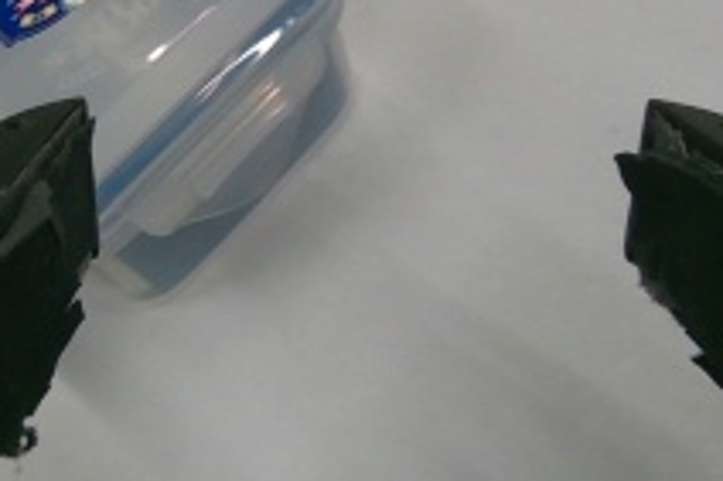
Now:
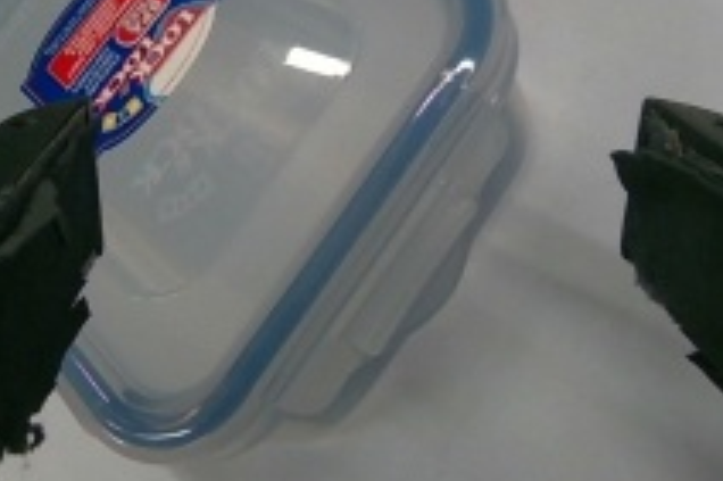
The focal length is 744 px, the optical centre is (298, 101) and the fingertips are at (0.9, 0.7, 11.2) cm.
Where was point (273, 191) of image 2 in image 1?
[149, 74]
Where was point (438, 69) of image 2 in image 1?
[282, 8]
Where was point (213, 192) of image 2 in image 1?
[103, 72]
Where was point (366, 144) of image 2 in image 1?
[223, 49]
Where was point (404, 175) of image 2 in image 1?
[246, 71]
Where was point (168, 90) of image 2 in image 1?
[80, 1]
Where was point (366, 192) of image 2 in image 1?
[217, 79]
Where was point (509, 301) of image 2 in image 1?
[317, 215]
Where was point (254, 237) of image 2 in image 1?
[129, 104]
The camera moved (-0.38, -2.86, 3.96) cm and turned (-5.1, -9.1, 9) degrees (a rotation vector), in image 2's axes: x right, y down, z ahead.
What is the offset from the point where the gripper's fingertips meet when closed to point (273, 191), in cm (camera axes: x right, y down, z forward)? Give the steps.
Match in image 1: (149, 74)
Lens distortion: small
Corrected for the turn = (149, 74) rotated by (5.1, 9.1, -9) degrees = (261, 23)
Parallax in y = 23 − 191 = -168 px
Pixels from centre = 23 − 101 = -78 px
Depth = (focal length × move down − pixels from centre × move ahead) / parallax = (744 × (-2.86) − (-78) × 3.96) / (-168) = (-2127.84 − (-308.88)) / (-168) = -1818.96 / (-168) = 10.8 cm
Right of the camera = (x − centre x) × depth / focal length = (273 − 298) × 10.8 / 744 = -0.4 cm
Down from the camera = (y − centre y) × depth / focal length = (191 − 101) × 10.8 / 744 = 1.3 cm
Offset = (right, down, depth) − fingertips = (-0.4, 1.3, 10.8) − (0.9, 0.7, 11.2) = (-1.3, 0.6, -0.4) cm
Between the fingers? yes
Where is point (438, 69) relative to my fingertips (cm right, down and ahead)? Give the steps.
Match in image 1: (282, 8)
Lens distortion: small
Corrected for the turn = (282, 8) rotated by (5.1, 9.1, -9) degrees = (381, -67)
Parallax in y = -67 − 69 = -136 px
Pixels from centre = -67 − 101 = -168 px
Depth = (focal length × move down − pixels from centre × move ahead) / parallax = (744 × (-2.86) − (-168) × 3.96) / (-136) = (-2127.84 − (-665.28)) / (-136) = -1462.56 / (-136) = 10.8 cm
Right of the camera = (x − centre x) × depth / focal length = (438 − 298) × 10.8 / 744 = 2.0 cm
Down from the camera = (y − centre y) × depth / focal length = (69 − 101) × 10.8 / 744 = -0.5 cm
Offset = (right, down, depth) − fingertips = (2.0, -0.5, 10.8) − (0.9, 0.7, 11.2) = (1.1, -1.2, -0.4) cm
Between the fingers? maybe
